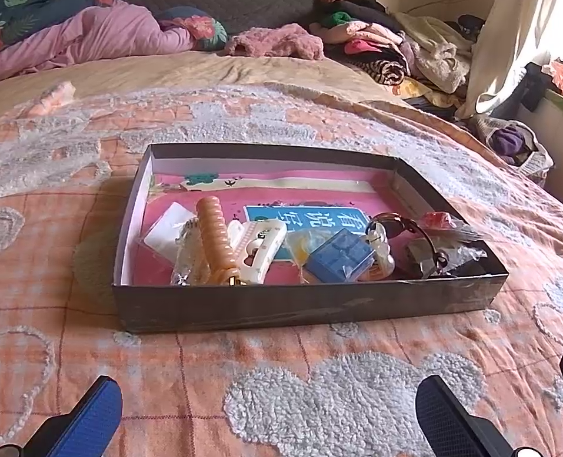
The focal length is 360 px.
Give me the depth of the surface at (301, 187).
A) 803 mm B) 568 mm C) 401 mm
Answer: C
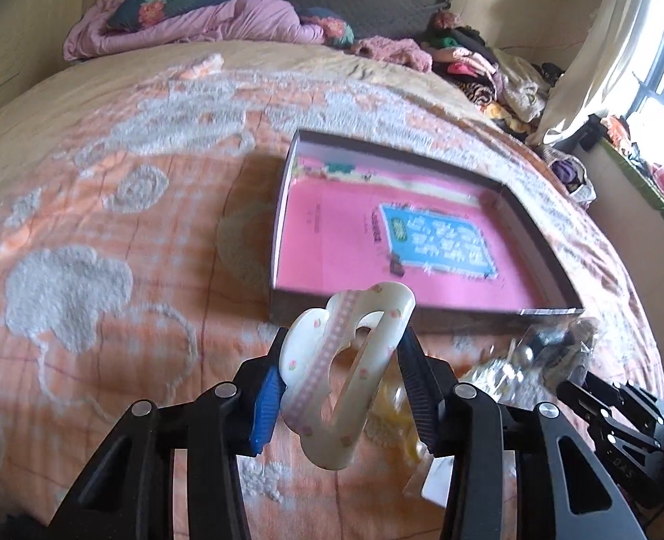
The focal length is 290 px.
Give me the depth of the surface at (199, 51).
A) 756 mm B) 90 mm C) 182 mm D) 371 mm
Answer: A
